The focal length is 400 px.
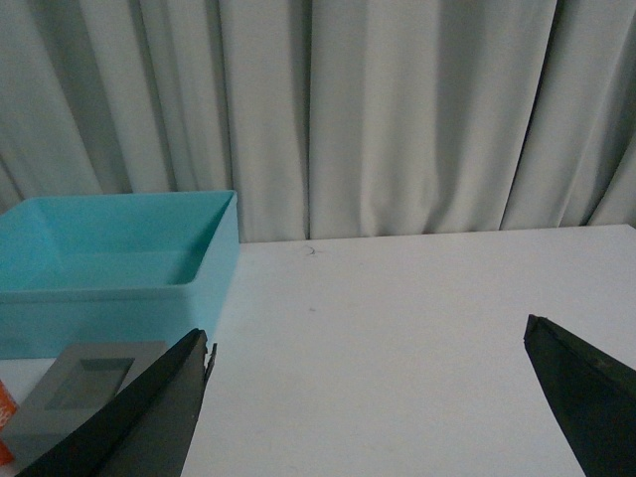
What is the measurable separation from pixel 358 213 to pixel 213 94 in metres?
0.279

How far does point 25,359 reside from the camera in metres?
0.461

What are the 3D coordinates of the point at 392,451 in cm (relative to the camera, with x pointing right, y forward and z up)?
(6.6, 35.4, -18.8)

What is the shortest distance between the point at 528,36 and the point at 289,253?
1.450 feet

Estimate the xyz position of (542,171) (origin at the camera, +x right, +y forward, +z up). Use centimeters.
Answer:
(34.8, 61.2, 11.2)

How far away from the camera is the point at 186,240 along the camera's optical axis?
0.635m

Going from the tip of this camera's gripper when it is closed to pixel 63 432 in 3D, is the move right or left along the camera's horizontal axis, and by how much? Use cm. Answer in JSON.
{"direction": "left", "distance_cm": 19.8}

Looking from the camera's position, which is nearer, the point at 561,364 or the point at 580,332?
the point at 561,364

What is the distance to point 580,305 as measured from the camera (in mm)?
519

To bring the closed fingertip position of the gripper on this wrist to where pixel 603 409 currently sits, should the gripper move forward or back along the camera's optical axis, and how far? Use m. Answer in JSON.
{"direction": "back", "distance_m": 0.024}

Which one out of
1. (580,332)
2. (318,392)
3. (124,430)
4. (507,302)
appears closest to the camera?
(124,430)

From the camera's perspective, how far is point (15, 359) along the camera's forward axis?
461mm

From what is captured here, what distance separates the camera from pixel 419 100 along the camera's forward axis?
0.551 metres

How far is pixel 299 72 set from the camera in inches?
20.81

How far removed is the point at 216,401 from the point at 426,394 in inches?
8.53

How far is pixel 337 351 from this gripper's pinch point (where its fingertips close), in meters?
0.374

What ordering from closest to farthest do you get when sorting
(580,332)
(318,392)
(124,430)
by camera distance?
(124,430) → (318,392) → (580,332)

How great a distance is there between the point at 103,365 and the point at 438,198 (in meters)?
0.527

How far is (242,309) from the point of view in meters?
0.528

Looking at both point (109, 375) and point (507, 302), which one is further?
point (507, 302)

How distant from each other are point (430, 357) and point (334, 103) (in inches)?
13.57

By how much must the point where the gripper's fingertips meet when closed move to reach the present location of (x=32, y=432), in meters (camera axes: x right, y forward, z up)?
(-0.220, 0.191, -0.118)

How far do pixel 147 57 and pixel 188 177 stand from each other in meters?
0.170

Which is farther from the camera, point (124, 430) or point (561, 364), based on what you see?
point (561, 364)

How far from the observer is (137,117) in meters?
0.543

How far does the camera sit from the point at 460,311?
51.5 cm

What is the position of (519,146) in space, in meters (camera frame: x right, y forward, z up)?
(0.299, 0.586, 0.144)
